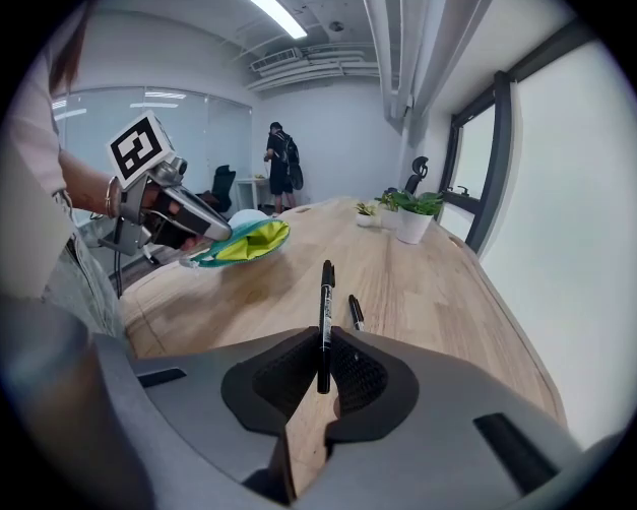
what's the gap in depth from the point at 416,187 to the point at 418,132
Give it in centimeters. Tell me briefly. 27 cm more distance.
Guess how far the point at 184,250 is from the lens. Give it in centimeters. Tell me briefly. Around 18 cm.
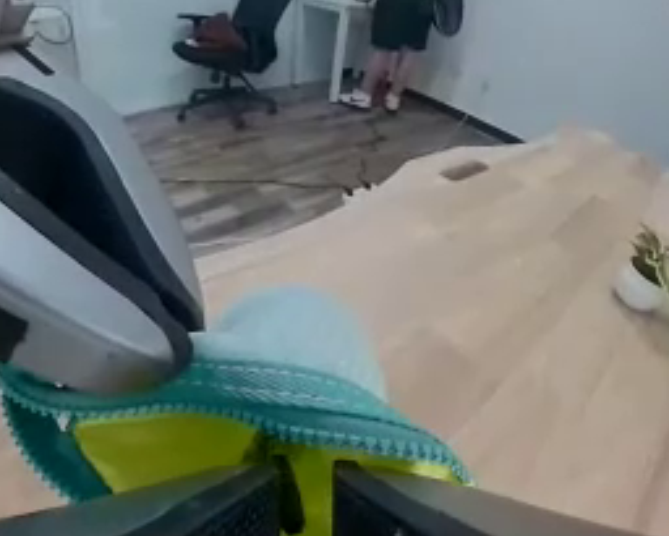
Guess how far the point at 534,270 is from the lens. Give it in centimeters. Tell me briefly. Around 42 cm.
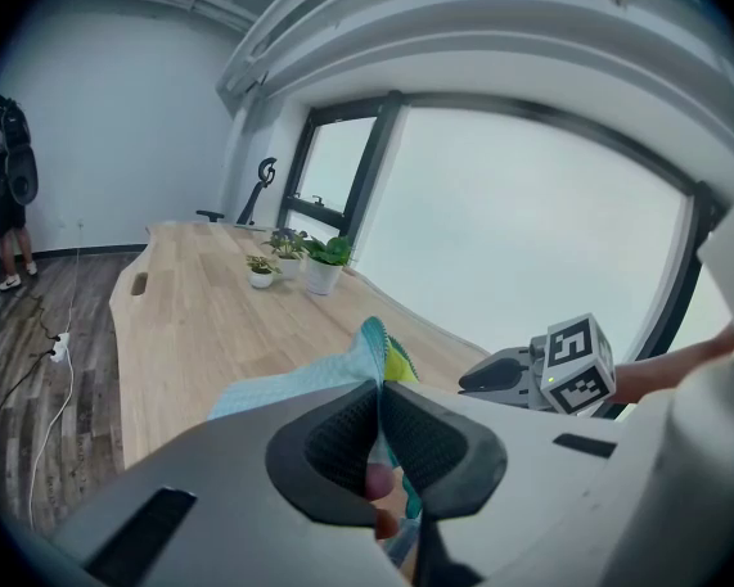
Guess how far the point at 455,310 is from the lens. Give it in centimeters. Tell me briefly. Around 93 cm.
